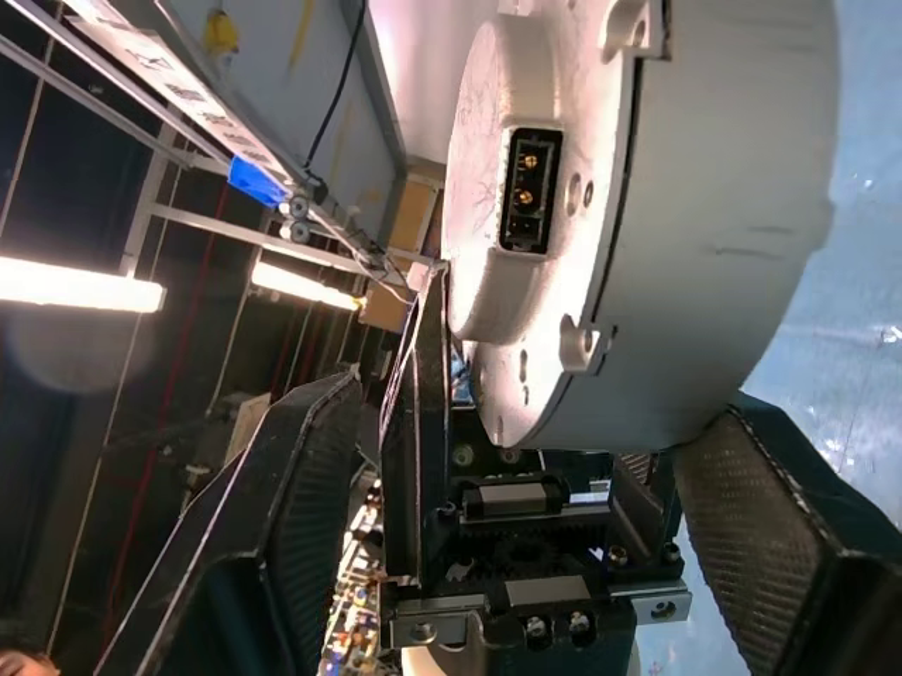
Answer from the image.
Moving the connector socket only sideways to close the gap with the housing, does it go right or left?
right
Would pushing the connector socket away from the housing send it rightward in this image?
no
